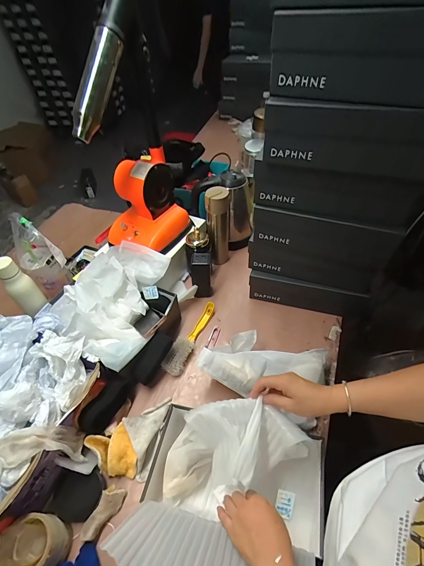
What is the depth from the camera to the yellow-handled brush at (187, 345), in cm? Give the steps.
Opposite edges: (210, 301), (168, 374)
Real size parallel to the image plane ≈ 22.6 cm
Size in pixels = sqrt((210 - 168)^2 + (374 - 301)^2) = 84 px
Focal length ≈ 280 px
Depth = focal length * real size / size in pixels = 280 * 22.6 / 84 = 75.3 cm
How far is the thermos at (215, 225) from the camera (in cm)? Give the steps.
Opposite edges: (217, 186), (217, 265)
Real size parallel to the image plane ≈ 24.2 cm
Size in pixels = 265 - 186 = 79 px
Depth = focal length * real size / size in pixels = 280 * 24.2 / 79 = 85.8 cm
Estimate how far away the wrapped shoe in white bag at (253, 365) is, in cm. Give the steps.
Opposite edges: (201, 350), (324, 383)
Real size parallel to the image plane ≈ 29.6 cm
Size in pixels = sqrt((324 - 201)^2 + (383 - 350)^2) = 127 px
Depth = focal length * real size / size in pixels = 280 * 29.6 / 127 = 65.3 cm
